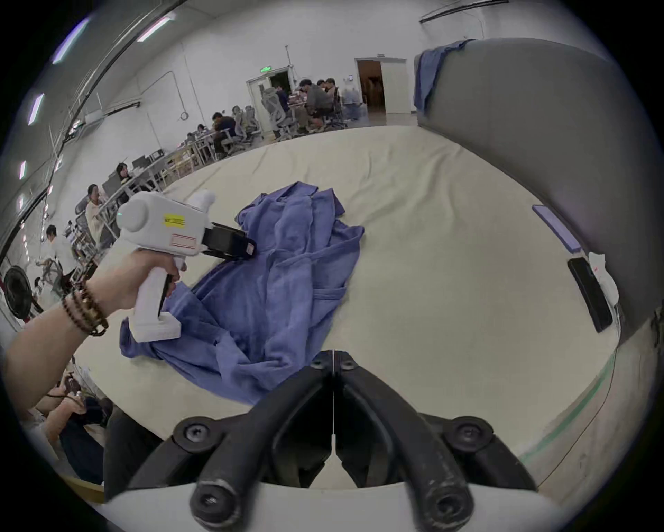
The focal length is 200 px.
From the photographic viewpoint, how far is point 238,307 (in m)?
0.27

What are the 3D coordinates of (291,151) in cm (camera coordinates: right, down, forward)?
(-19.0, -53.8, 81.2)

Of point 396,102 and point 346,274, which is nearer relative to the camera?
point 346,274

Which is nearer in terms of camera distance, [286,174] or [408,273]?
[408,273]

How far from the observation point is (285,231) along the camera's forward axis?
33.0cm

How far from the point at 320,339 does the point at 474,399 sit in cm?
18.6

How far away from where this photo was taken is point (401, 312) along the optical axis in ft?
0.72

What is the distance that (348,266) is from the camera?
0.28 metres

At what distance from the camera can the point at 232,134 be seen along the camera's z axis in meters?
3.52

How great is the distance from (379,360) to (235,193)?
635 millimetres

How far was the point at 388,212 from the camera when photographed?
0.36 metres

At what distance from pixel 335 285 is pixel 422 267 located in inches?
4.96

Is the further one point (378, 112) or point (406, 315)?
point (378, 112)

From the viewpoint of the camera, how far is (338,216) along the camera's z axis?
1.227ft

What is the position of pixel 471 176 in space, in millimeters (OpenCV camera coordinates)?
(399, -256, 433)

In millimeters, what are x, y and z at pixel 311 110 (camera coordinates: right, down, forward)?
(-405, -3034, 3041)

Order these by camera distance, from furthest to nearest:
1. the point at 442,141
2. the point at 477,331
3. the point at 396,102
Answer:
the point at 396,102, the point at 442,141, the point at 477,331

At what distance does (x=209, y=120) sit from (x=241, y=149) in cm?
327.8

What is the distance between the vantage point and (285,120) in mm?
2949

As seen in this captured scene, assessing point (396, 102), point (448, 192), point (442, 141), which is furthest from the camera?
point (396, 102)

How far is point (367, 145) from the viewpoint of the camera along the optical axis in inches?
27.64

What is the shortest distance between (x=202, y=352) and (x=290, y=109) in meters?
4.08

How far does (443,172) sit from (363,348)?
52.0cm
